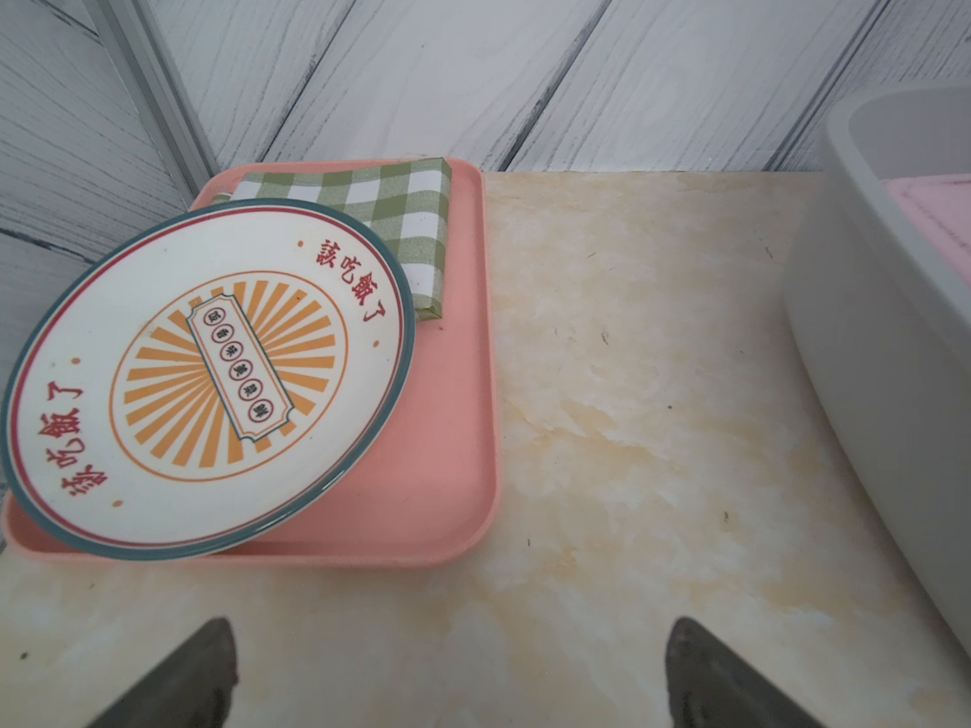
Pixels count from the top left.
Prompt: Guess how far the green checked cloth at x=391, y=209 is from the lens. In m, please. Leave out the unit.
Response: 0.302

Prompt: Distance between end-effector fingertips and the pink tray at x=446, y=477? In m, please. Leave out the unit.
Response: 0.106

Prompt: Where along the depth axis is the patterned plate at x=204, y=375, counting from the camera? In m, please. Leave out the unit.
Response: 0.227

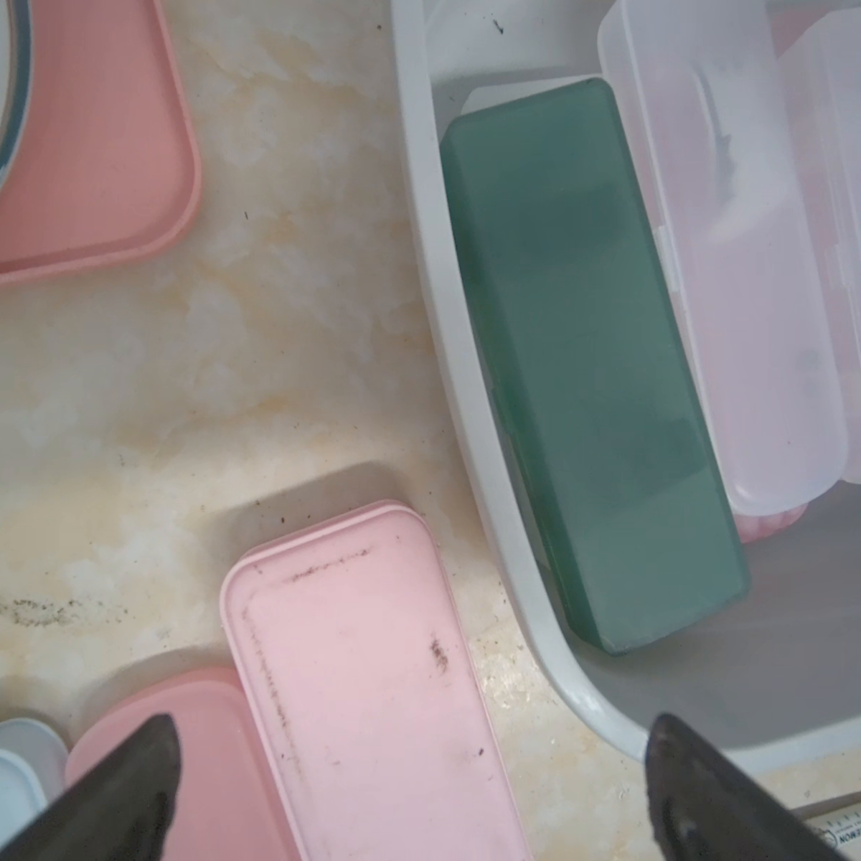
Prompt: Guess how far the light pink case at x=364, y=671 is from the lens. In m, please. Leave out the unit.
Response: 0.192

